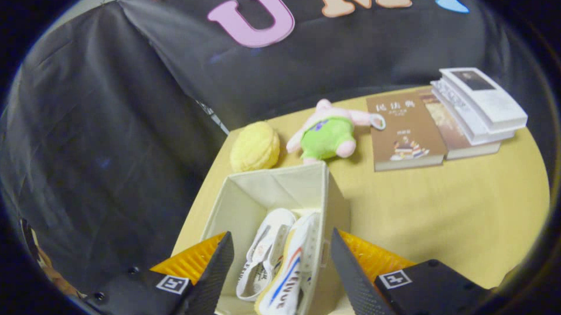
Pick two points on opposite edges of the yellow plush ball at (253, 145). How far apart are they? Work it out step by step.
Real span ≈ 14.0 cm
Edges: (231, 149), (279, 142)
Span in the image = √((279 − 231)² + (149 − 142)²) = 49 px
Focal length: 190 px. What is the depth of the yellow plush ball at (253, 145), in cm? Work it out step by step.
Depth = focal length × real span ÷ span in the image = 190 × 14.0 ÷ 49 = 54.3 cm
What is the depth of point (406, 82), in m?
0.565
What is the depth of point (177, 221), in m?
0.709
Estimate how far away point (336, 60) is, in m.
0.600
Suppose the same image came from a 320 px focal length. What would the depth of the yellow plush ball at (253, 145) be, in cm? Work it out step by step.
Depth = focal length × real span ÷ span in the image = 320 × 14.0 ÷ 49 = 91.4 cm
